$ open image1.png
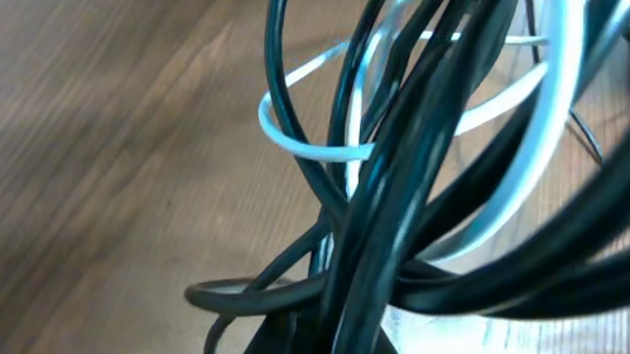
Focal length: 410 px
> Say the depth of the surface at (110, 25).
32.0 centimetres.
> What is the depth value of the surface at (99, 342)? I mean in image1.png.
24.8 centimetres.
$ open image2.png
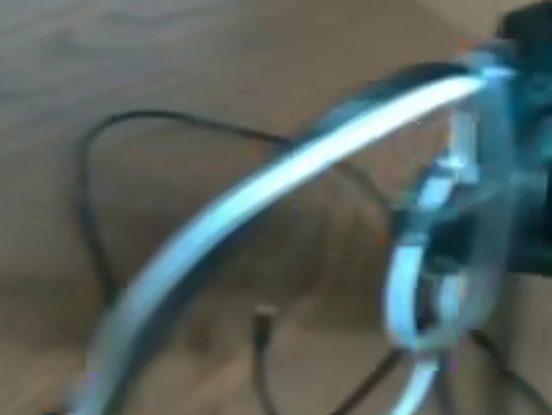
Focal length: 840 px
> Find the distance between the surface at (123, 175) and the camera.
55.3 centimetres.
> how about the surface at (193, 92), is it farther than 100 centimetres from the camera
No.
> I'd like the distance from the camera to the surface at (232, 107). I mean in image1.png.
31.3 centimetres.
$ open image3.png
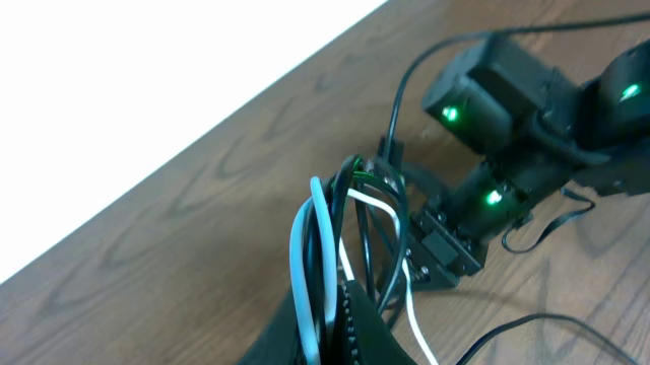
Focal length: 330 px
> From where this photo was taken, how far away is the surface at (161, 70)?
48.6 centimetres.
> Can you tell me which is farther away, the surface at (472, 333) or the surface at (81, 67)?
The surface at (81, 67).
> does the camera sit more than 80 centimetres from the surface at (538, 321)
No.
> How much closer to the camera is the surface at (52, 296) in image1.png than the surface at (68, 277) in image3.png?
21.1 centimetres.
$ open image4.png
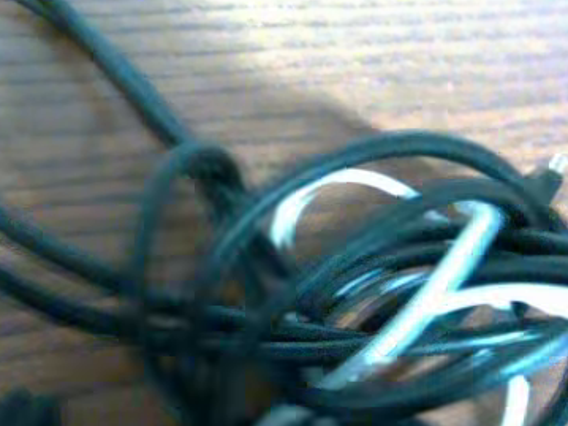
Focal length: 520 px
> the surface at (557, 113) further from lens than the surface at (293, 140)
Yes.
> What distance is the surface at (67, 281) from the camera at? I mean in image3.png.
46.0 centimetres.
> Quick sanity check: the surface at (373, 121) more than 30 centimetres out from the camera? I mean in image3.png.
Yes.
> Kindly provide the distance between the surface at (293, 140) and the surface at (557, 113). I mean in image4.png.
9.5 centimetres.
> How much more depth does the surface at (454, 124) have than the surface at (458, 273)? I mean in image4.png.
6.3 centimetres.
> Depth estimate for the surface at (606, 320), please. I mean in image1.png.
30.1 centimetres.
